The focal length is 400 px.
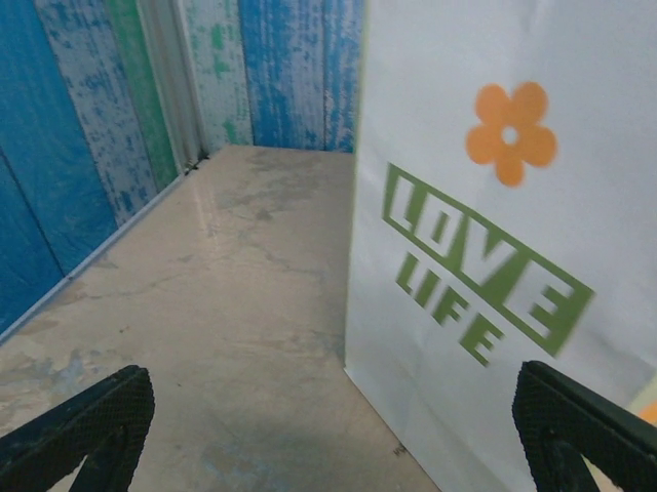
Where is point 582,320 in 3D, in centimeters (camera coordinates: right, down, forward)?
(6.1, 1.8, 9.6)

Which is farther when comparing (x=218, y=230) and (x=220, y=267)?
(x=218, y=230)

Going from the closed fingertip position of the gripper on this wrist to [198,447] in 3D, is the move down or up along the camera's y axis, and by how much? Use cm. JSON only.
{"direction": "down", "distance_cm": 6.7}

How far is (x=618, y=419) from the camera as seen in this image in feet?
0.214

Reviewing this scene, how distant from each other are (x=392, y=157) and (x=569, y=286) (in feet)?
0.223

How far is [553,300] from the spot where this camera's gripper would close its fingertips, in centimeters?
6.0

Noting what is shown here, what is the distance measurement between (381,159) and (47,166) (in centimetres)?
32.1

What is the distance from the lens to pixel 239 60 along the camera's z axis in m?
0.465

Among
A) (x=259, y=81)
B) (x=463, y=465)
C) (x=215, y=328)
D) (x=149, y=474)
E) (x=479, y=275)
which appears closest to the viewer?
(x=479, y=275)

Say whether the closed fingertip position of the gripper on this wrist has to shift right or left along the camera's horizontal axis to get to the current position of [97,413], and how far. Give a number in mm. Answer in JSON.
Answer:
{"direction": "left", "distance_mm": 45}

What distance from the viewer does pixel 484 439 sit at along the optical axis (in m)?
0.141

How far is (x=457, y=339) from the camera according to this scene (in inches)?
5.41

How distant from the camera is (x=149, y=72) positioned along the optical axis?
1.454 feet

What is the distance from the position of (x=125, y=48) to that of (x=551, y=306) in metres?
0.458

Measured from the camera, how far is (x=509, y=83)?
95 mm

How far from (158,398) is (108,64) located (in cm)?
33.1

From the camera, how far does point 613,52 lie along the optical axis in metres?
0.076

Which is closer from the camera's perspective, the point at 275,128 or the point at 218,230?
the point at 218,230

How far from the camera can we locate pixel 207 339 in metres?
0.254

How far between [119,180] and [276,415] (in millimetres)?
325

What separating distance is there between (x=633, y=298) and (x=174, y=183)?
469mm

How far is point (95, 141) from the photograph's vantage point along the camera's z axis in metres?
0.380

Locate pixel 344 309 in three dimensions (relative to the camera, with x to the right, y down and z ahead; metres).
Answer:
(0.010, 0.043, 0.273)

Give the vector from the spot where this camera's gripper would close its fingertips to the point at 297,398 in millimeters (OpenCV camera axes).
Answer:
(-19, 50, 124)

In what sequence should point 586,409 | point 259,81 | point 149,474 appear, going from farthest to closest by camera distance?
point 259,81
point 149,474
point 586,409

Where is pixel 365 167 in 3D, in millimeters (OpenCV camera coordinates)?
(13, -30, 152)

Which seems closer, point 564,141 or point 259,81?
point 564,141
